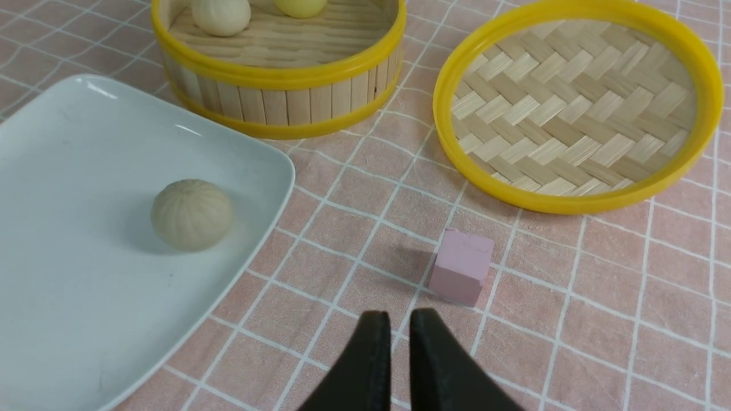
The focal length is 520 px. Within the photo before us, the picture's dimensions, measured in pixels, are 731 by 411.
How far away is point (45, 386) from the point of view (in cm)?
30.3

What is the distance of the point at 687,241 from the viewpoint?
0.404m

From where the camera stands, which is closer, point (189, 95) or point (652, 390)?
point (652, 390)

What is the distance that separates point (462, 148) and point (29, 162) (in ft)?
1.149

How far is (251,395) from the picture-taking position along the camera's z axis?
312 mm

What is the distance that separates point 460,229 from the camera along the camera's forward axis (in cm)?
39.9

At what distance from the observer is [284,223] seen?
1.293ft

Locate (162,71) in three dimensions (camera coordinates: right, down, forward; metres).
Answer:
(-0.205, -0.138, 0.500)

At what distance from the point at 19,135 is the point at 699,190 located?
56.1cm

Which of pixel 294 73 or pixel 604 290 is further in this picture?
pixel 294 73

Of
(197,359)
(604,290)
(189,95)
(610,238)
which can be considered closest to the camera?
(197,359)

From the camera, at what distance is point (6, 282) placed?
34.4 centimetres

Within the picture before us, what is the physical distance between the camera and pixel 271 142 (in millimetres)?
446

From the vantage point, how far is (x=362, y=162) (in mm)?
438

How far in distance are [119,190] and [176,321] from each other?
129 millimetres

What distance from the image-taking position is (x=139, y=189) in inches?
15.76

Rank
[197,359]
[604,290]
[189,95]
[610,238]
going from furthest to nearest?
1. [189,95]
2. [610,238]
3. [604,290]
4. [197,359]

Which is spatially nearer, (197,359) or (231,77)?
(197,359)

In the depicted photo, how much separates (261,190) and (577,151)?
26.1 centimetres

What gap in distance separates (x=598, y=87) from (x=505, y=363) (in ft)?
0.886

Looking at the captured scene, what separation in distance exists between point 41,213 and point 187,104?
14.8cm

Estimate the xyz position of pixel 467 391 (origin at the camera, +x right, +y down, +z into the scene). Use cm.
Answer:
(1.4, 2.7, 8.0)

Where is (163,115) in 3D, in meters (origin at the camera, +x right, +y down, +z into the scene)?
(-0.180, -0.084, 0.440)
